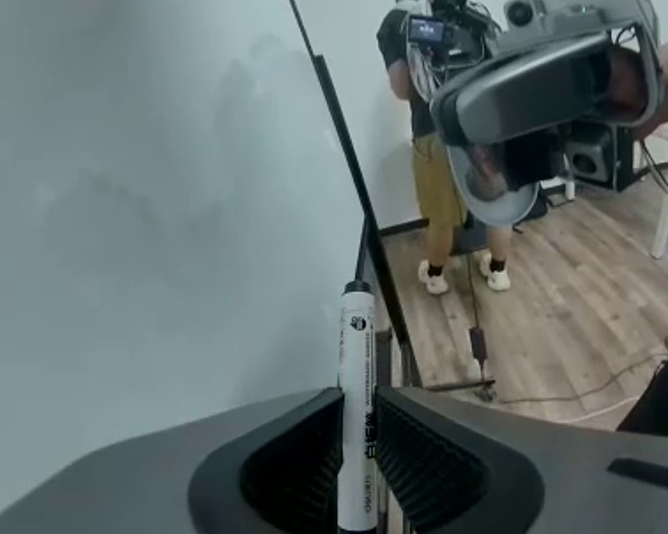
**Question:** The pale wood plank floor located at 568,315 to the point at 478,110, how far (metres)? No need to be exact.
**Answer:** The distance is about 1.22 m.

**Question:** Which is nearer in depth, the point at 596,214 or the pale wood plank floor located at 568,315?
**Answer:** The pale wood plank floor located at 568,315 is closer to the camera.

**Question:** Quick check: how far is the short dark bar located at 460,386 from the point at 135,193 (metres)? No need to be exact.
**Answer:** Estimated: 1.08 m.

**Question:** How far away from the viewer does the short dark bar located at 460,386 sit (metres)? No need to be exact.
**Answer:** 0.89 m from the camera.

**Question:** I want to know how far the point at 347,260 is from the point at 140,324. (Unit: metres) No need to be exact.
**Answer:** Estimated: 0.29 m.

